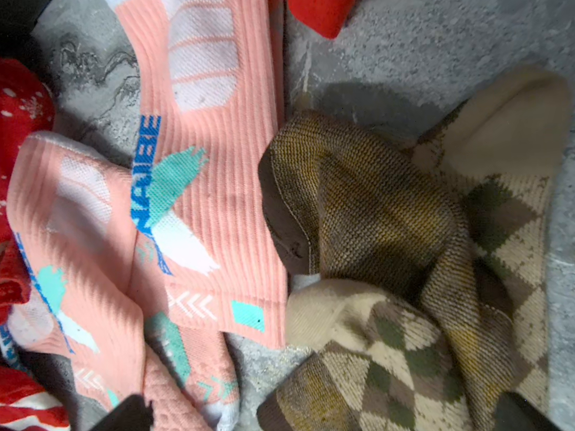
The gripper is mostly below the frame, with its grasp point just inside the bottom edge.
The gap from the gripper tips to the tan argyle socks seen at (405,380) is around 5.9 cm.
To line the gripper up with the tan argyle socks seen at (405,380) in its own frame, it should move 3.0 cm to the right and 3.3 cm down.
